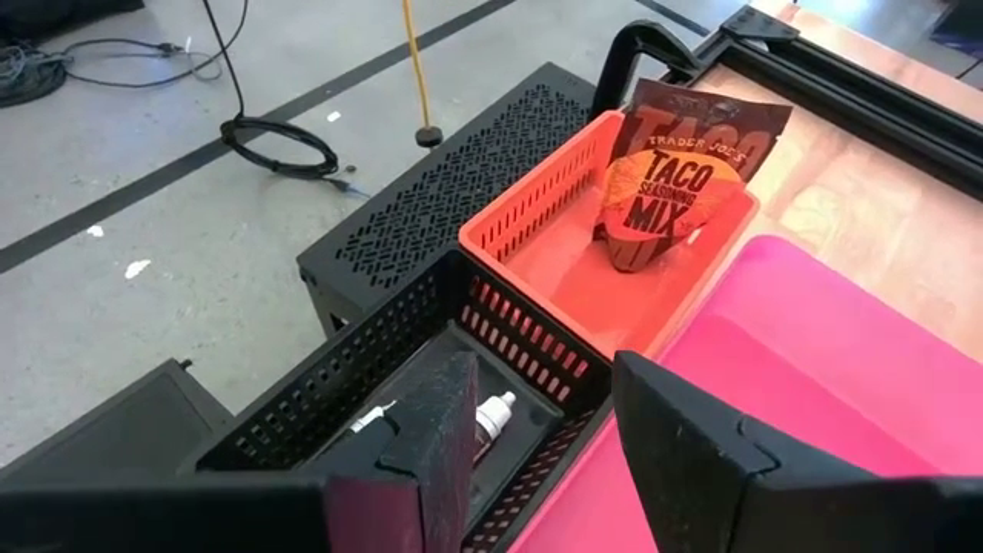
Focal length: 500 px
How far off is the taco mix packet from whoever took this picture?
24.6 cm

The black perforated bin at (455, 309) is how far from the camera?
27.8 cm

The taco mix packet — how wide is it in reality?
7.0 cm

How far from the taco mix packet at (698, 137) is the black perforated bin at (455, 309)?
15.4 cm

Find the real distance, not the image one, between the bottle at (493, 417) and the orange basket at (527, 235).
12.1 cm

